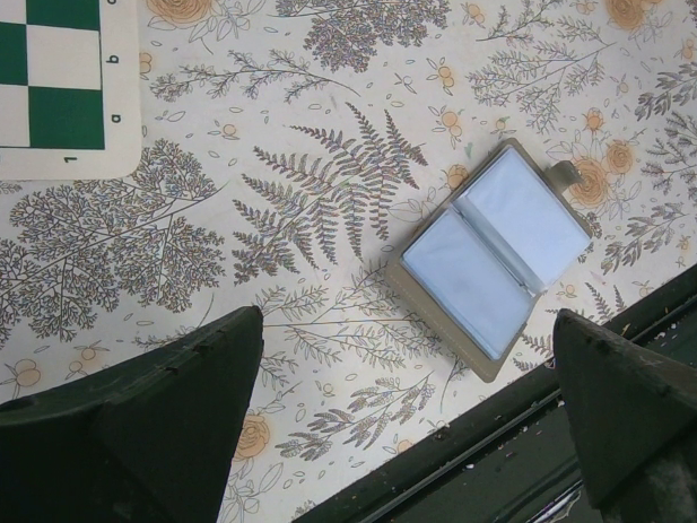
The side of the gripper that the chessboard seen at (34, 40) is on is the left.
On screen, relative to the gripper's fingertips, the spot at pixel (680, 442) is lower.
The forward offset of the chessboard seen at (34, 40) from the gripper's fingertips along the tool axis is 19.5 cm.
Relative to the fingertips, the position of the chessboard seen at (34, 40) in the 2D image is higher.
